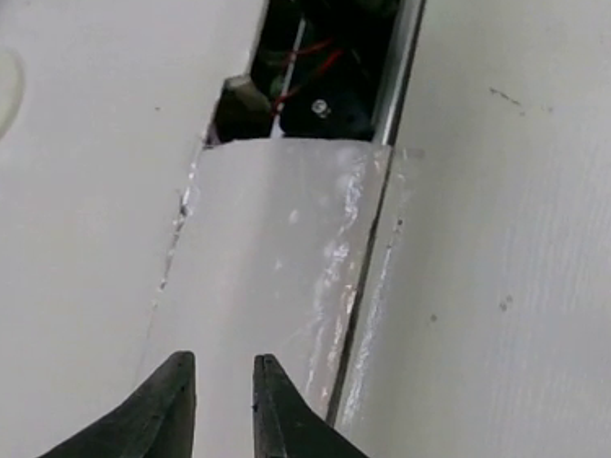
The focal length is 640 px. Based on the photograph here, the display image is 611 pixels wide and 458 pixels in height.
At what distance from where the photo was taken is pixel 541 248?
36.6 centimetres

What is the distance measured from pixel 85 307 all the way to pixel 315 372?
208 mm

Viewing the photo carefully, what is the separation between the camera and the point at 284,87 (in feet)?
1.55

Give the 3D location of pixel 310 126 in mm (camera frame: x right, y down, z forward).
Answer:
(3, -70, 451)

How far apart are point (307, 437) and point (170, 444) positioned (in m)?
0.02

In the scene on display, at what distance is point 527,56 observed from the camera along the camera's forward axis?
411 millimetres

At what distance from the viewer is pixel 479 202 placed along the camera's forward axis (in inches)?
15.35

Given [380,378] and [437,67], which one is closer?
[380,378]

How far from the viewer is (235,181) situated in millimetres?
464

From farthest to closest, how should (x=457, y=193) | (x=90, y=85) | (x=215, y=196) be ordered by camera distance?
(x=90, y=85), (x=215, y=196), (x=457, y=193)

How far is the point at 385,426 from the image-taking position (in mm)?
366

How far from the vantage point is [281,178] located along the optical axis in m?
0.45

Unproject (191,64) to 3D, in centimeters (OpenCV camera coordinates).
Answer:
(-9.4, -13.4, 53.0)

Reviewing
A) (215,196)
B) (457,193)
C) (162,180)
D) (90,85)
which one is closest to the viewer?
(457,193)

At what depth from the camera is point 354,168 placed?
0.43 meters

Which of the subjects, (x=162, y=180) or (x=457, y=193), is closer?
(x=457, y=193)

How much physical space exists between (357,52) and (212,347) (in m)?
0.22

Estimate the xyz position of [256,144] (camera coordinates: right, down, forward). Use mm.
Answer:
(-36, -60, 466)

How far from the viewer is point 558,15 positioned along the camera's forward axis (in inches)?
16.19

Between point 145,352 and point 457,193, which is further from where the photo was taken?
point 145,352

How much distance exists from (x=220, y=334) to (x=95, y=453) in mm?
346

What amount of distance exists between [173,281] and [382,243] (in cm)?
15.6

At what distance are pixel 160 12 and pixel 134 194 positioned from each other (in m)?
0.17
